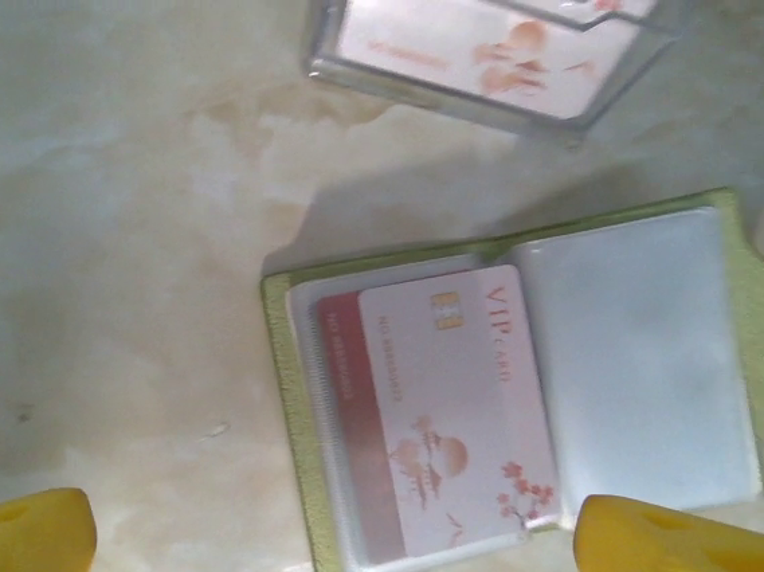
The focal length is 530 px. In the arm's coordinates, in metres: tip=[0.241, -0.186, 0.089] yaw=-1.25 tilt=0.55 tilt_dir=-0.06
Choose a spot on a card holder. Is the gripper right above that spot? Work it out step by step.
Card holder: at (647, 298)
Going straight down, the gripper lands at: (278, 445)
Error right in the image ≈ 0.114 m
Error up in the image ≈ 0.048 m
Image right, in the arm's axes = (cos(yaw), sin(yaw)) = (cos(-1.25), sin(-1.25)) = (0.315, -0.949)
Image up, in the arm's axes = (-sin(yaw), cos(yaw)) = (0.949, 0.315)
Move = error right × image right + error up × image up = 0.114 × (0.315, -0.949) + 0.048 × (0.949, 0.315) = (0.081, -0.093) m
Target = tip + move = (0.241, -0.186) + (0.081, -0.093) = (0.322, -0.279) m
Length of the move = √(0.081² + (-0.093)²) = 0.123 m
Lined up (within 0.02 m)? 0.123 ≥ 0.02, so no
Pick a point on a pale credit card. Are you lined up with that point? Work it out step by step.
Pale credit card: at (447, 336)
Going straight down, the gripper lands at: (278, 445)
Error right in the image ≈ 0.050 m
Error up in the image ≈ 0.036 m
Image right, in the arm's axes = (cos(yaw), sin(yaw)) = (cos(-1.25), sin(-1.25)) = (0.315, -0.949)
Image up, in the arm's axes = (-sin(yaw), cos(yaw)) = (0.949, 0.315)
Move = error right × image right + error up × image up = 0.050 × (0.315, -0.949) + 0.036 × (0.949, 0.315) = (0.050, -0.036) m
Target = tip + move = (0.241, -0.186) + (0.050, -0.036) = (0.291, -0.222) m
Length of the move = √(0.050² + (-0.036)²) = 0.062 m
Lined up (within 0.02 m)? 0.062 ≥ 0.02, so no
